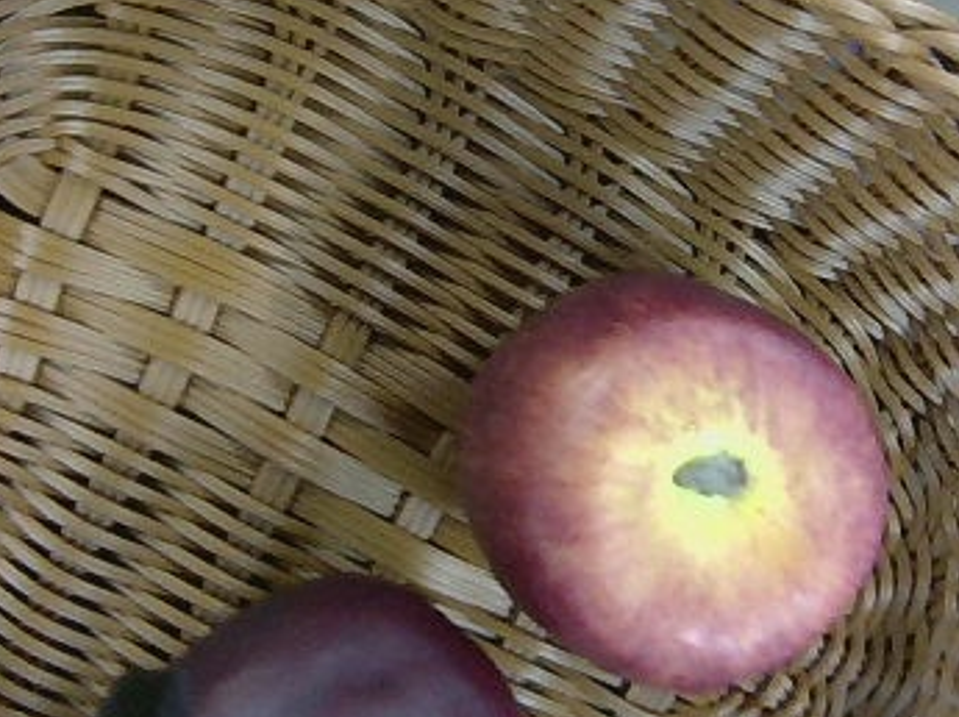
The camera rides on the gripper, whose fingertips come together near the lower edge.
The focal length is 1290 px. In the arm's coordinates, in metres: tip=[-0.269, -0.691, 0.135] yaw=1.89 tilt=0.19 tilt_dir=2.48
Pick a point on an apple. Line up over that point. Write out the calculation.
Apple: at (674, 462)
Going straight down, the gripper lands at: (480, 543)
Gap right in the image: about 0.031 m
Gap up in the image: about 0.017 m
Image right, in the arm's axes = (cos(yaw), sin(yaw)) = (cos(1.89), sin(1.89)) = (-0.314, 0.949)
Image up, in the arm's axes = (-sin(yaw), cos(yaw)) = (-0.949, -0.314)
Move = gap right * image right + gap up * image up = 0.031 * (-0.314, 0.949) + 0.017 * (-0.949, -0.314) = (-0.026, 0.024) m
Goal = tip + move = (-0.269, -0.691) + (-0.026, 0.024) = (-0.295, -0.667) m
Distance to move = sqrt((-0.026)^2 + 0.024^2) = 0.035 m
Lined up before the move (within 0.02 m)? 0.035 >= 0.02, so no
